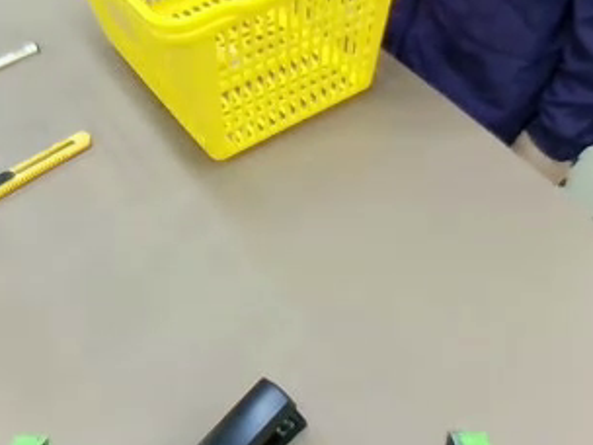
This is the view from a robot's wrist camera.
The nearer to the camera, of the spot at pixel (6, 416) and the spot at pixel (227, 137), is the spot at pixel (6, 416).
The spot at pixel (172, 422) lies at roughly 51 cm from the camera.
The spot at pixel (82, 416) is at a depth of 51 cm.
The spot at pixel (350, 283) sits 58 cm from the camera.
